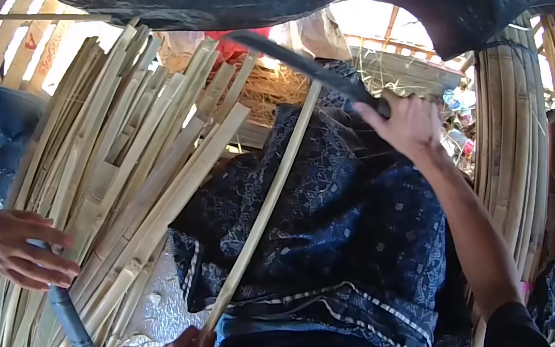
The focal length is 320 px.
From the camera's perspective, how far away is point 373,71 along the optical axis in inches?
44.86

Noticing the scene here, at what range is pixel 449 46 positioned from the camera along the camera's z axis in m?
0.687

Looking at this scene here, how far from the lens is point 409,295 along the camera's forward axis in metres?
0.466

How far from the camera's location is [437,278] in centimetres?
50.4

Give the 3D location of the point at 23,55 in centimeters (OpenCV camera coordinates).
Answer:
(-79.4, -35.8, 71.0)

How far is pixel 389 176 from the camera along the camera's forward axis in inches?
21.87

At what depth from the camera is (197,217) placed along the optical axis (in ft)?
2.015

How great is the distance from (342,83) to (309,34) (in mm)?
562

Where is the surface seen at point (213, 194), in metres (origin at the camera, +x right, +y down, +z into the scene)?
(-0.126, 0.042, 0.626)

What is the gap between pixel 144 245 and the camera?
577mm

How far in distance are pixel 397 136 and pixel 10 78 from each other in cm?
105.6

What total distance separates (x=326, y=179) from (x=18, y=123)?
75.6 cm

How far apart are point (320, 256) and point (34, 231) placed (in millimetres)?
415

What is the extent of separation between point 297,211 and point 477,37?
1.872ft

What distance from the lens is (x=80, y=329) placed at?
517mm

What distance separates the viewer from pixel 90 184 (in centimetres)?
56.3

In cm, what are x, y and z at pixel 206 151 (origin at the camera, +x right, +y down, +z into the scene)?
(-13.9, -4.3, 61.2)

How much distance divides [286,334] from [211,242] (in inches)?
9.63
